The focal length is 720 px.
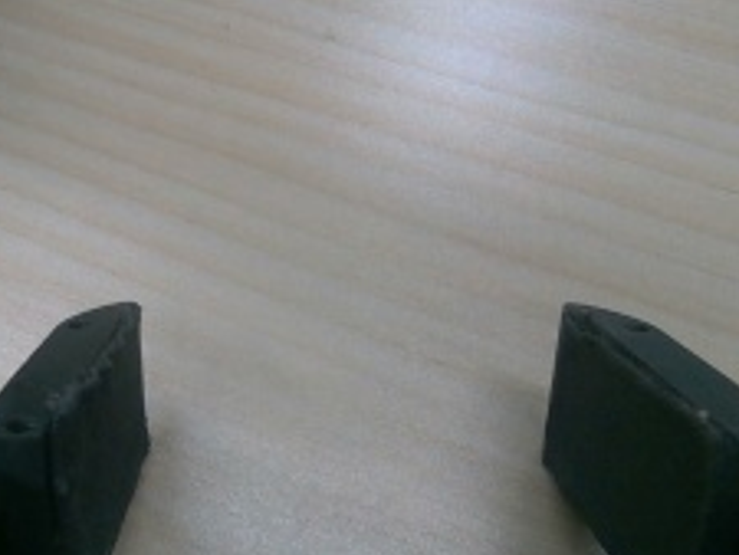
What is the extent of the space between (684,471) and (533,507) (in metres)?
0.04

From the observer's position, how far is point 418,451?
0.11 meters

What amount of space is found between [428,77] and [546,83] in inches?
0.97

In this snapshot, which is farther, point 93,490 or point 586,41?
point 586,41

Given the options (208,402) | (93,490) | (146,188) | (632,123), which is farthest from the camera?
(632,123)

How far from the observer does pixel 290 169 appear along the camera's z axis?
0.449ft

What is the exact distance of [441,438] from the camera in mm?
113

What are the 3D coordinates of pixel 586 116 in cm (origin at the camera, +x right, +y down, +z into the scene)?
(4.3, -3.3, 15.2)

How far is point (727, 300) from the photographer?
0.13m

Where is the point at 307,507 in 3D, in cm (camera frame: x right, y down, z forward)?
(-0.9, 3.4, 10.4)

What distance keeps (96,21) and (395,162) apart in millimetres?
74

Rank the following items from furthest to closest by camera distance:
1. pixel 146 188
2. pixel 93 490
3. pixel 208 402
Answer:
pixel 146 188, pixel 208 402, pixel 93 490

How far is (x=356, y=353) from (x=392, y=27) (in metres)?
0.08

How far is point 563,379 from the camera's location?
0.304 feet

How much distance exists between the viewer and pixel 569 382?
9.1cm

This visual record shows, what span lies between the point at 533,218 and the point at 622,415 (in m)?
0.06

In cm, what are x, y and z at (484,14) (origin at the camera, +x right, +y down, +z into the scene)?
(2.5, -5.9, 16.6)

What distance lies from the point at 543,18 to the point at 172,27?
0.08 metres

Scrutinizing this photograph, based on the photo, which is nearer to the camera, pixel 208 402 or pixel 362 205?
pixel 208 402

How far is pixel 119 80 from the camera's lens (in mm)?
144

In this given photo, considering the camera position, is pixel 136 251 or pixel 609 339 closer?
pixel 609 339

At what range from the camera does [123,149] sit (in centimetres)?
13.5

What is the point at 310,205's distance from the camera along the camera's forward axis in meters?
0.13
